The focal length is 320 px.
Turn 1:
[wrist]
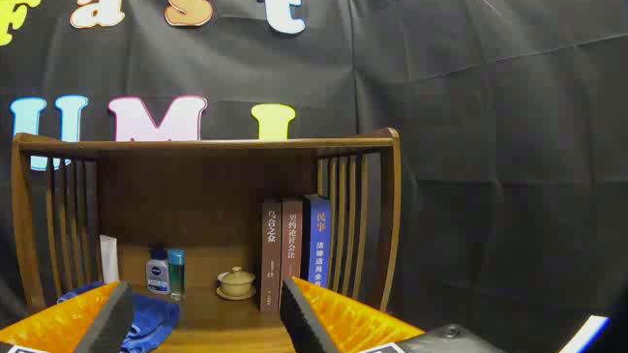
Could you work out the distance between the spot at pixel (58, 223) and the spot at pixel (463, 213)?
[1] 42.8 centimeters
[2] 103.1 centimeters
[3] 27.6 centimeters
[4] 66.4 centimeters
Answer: [2] 103.1 centimeters
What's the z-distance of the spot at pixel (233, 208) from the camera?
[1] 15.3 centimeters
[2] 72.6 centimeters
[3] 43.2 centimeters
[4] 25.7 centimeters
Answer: [2] 72.6 centimeters
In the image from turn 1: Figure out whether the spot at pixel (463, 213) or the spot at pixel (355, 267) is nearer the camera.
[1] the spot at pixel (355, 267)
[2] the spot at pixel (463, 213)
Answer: [1] the spot at pixel (355, 267)
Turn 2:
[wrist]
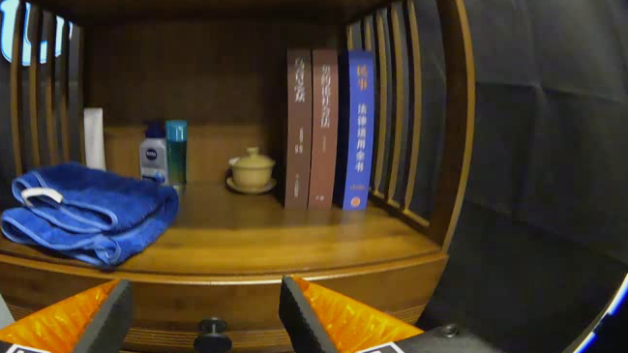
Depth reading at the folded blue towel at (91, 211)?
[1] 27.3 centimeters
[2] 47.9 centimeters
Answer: [1] 27.3 centimeters
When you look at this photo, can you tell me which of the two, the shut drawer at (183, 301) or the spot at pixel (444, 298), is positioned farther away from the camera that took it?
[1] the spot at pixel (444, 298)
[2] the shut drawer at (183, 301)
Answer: [1] the spot at pixel (444, 298)
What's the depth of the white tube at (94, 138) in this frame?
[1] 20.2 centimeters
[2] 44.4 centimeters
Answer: [2] 44.4 centimeters
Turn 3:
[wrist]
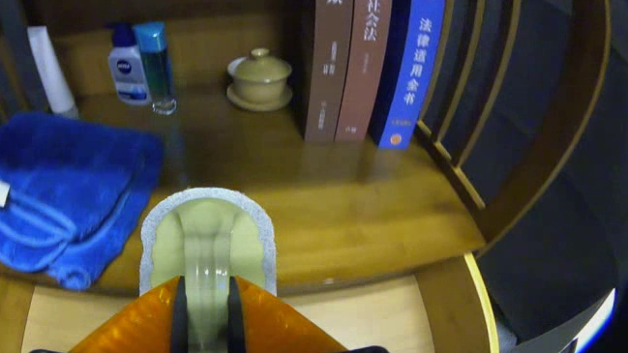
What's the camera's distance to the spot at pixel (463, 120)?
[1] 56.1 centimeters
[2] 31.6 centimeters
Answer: [2] 31.6 centimeters
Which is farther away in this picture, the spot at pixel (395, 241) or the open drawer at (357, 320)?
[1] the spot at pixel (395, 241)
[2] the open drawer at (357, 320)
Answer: [2] the open drawer at (357, 320)
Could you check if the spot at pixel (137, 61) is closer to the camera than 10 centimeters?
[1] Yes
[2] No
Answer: [2] No
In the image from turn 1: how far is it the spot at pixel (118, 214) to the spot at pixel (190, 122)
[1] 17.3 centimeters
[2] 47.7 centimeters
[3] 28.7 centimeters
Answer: [2] 47.7 centimeters
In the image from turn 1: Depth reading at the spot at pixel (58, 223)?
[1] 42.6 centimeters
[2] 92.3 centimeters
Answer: [1] 42.6 centimeters
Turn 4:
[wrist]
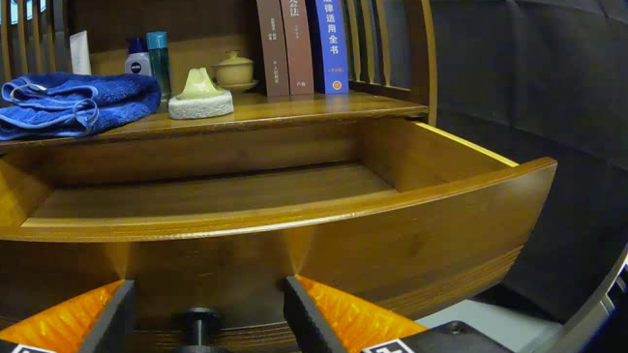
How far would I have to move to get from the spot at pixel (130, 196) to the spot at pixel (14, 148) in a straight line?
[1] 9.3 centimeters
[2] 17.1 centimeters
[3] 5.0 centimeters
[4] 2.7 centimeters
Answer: [2] 17.1 centimeters
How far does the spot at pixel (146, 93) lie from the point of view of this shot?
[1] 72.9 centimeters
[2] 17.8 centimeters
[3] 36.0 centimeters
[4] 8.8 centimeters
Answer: [3] 36.0 centimeters
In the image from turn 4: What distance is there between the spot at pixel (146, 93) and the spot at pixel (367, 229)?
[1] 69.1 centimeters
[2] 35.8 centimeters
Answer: [2] 35.8 centimeters
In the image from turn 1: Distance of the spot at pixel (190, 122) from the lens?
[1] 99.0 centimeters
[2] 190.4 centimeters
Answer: [1] 99.0 centimeters
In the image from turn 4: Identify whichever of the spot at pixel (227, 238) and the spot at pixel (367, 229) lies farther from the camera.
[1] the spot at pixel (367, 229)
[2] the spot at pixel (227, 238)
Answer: [1] the spot at pixel (367, 229)
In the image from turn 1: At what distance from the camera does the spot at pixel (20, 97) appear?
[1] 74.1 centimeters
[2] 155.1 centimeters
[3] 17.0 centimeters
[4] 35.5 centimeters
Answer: [1] 74.1 centimeters
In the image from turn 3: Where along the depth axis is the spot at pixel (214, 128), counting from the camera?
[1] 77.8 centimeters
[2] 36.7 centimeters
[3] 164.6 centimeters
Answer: [2] 36.7 centimeters
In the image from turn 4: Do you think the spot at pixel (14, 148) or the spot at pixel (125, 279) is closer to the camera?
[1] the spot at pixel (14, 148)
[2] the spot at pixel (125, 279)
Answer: [2] the spot at pixel (125, 279)
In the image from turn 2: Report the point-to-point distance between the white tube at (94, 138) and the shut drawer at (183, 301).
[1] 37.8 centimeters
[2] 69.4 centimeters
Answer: [1] 37.8 centimeters
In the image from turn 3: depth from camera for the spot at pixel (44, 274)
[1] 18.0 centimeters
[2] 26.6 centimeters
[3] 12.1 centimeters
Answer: [1] 18.0 centimeters
